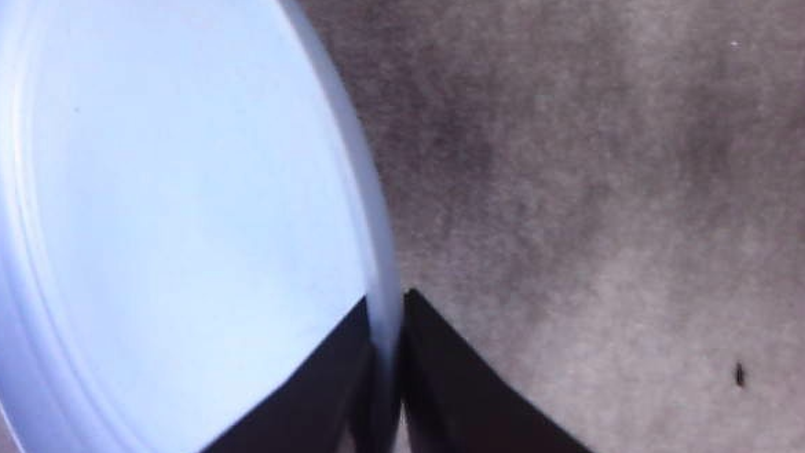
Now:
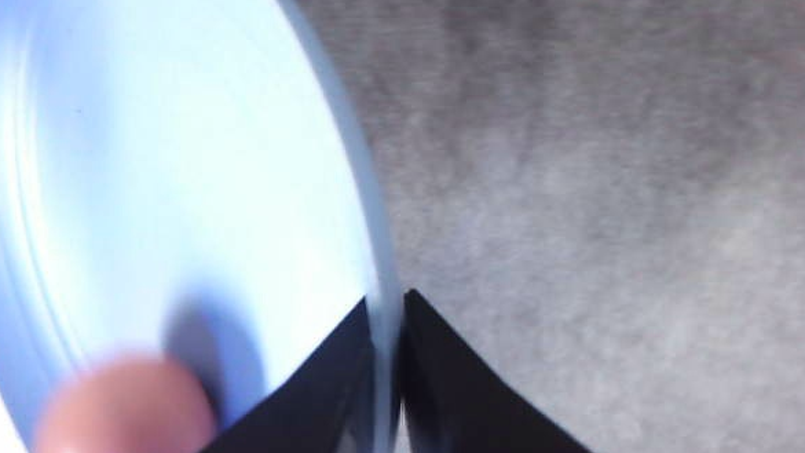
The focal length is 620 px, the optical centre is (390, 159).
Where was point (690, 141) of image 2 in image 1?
[484, 258]
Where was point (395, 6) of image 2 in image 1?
hidden
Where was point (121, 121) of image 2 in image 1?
out of view
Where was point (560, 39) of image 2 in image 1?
hidden
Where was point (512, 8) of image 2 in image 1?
hidden
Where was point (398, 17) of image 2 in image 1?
hidden
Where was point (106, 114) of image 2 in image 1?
out of view
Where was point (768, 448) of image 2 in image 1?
out of view
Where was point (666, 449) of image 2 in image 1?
out of view
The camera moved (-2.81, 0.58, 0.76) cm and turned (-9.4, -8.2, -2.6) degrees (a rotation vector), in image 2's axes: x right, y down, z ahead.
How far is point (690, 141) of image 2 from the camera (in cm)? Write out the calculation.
In image 1: (484, 258)
Lens distortion: small
Without the rotation = (484, 258) rotated by (9.4, 8.2, 2.6) degrees = (573, 163)
Shift in x = 573 − 690 = -117 px
Pixels from centre = 573 − 390 = 183 px
Depth = (focal length × move right − pixels from centre × move ahead) / shift = (620 × (-2.81) − 183 × 0.76) / (-117) = (-1742.2 − 139.08) / (-117) = -1881.28 / (-117) = 16.1 cm
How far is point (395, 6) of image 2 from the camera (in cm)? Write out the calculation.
In image 1: hidden, so can't triangulate
Depth ≈ 21.6 cm
